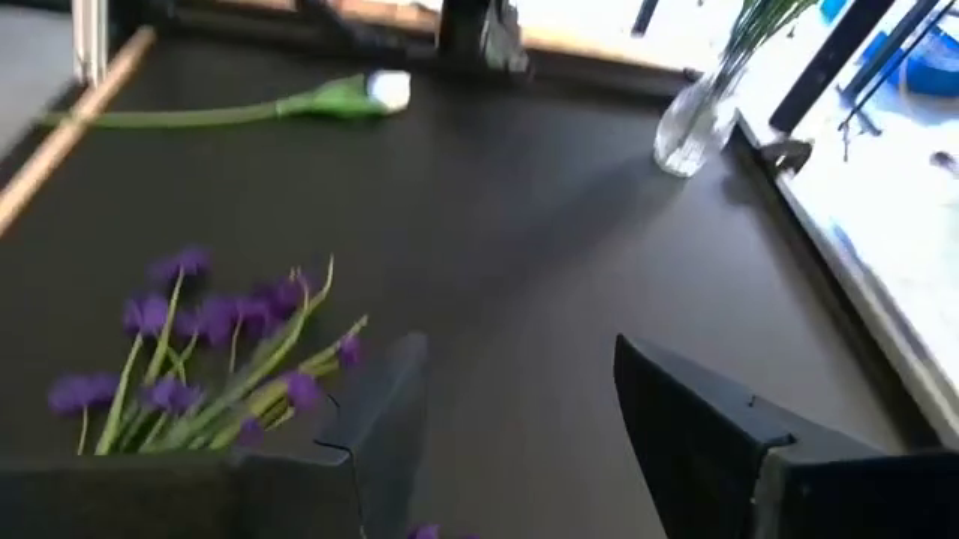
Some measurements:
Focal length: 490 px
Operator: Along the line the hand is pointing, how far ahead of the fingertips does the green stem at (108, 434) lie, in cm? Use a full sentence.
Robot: Along the gripper's pointing direction, the green stem at (108, 434) lies ahead of the fingertips by 12.6 cm.
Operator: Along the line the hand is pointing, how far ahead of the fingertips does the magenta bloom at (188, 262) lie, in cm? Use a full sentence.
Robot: Along the gripper's pointing direction, the magenta bloom at (188, 262) lies ahead of the fingertips by 24.6 cm.
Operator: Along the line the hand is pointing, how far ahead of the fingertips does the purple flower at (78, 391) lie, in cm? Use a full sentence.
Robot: Along the gripper's pointing direction, the purple flower at (78, 391) lies ahead of the fingertips by 14.8 cm.
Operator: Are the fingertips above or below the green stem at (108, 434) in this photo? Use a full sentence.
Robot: The fingertips appear above the green stem at (108, 434) in the photo.
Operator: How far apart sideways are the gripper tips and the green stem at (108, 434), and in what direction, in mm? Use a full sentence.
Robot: To line the gripper up with the green stem at (108, 434), it needs to move 225 mm to the left.
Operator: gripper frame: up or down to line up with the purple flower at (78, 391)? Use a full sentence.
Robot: For pointing at the purple flower at (78, 391), the required vertical shift in the gripper's frame is down.
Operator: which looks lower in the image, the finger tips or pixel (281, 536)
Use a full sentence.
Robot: Pixel (281, 536) is lower in the image.
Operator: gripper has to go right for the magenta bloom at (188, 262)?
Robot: No.
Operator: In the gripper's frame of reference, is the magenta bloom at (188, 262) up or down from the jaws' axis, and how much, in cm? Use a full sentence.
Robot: The TCP, moving up or down in the tool frame to center on the magenta bloom at (188, 262), needs to go 6.6 cm down.
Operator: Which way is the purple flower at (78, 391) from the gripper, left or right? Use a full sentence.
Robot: Aligning the TCP with the purple flower at (78, 391) requires a shift to the left.
